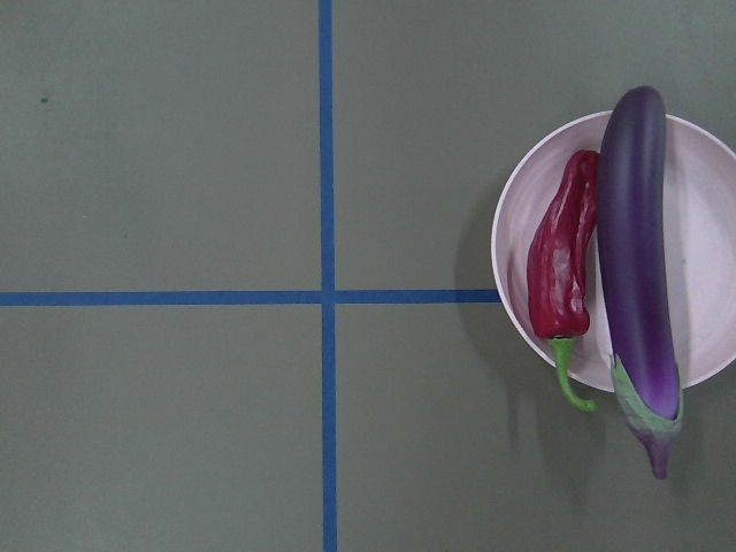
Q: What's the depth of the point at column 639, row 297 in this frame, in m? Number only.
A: 0.334
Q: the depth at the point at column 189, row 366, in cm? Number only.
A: 39.5
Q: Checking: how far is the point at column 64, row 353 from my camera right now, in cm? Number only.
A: 39.7
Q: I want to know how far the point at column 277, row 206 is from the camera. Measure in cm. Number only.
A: 40.3
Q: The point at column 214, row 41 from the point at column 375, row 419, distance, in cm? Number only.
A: 31.2
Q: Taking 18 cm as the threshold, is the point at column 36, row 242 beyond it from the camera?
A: Yes
